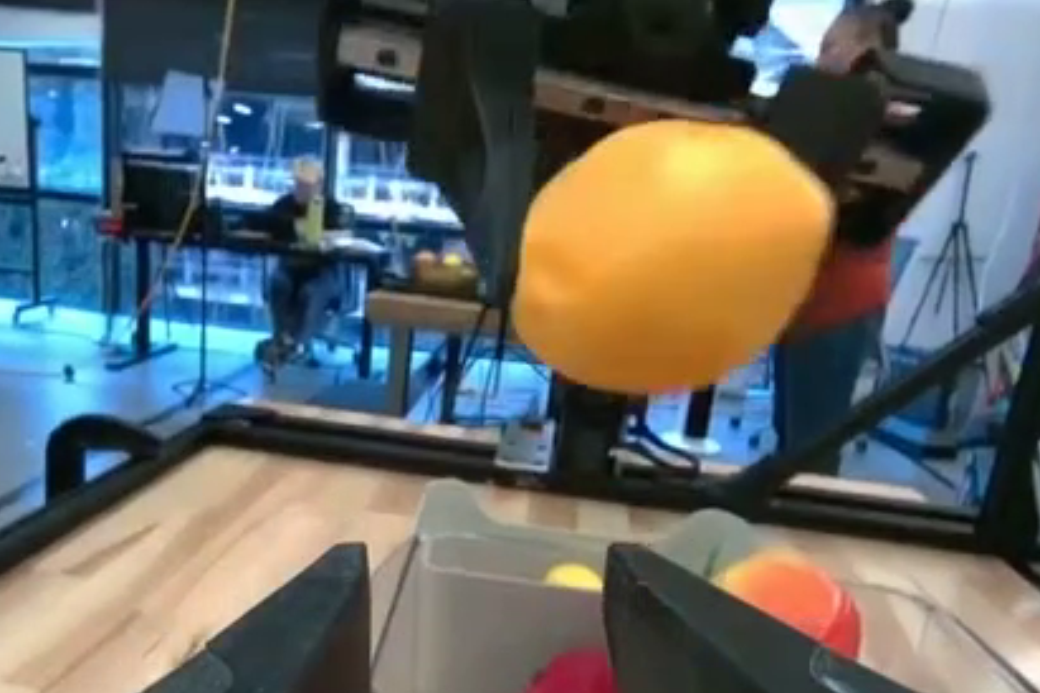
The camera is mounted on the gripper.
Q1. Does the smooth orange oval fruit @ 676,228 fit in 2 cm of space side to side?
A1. nope

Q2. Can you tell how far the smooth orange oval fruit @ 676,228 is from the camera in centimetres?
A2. 15.5

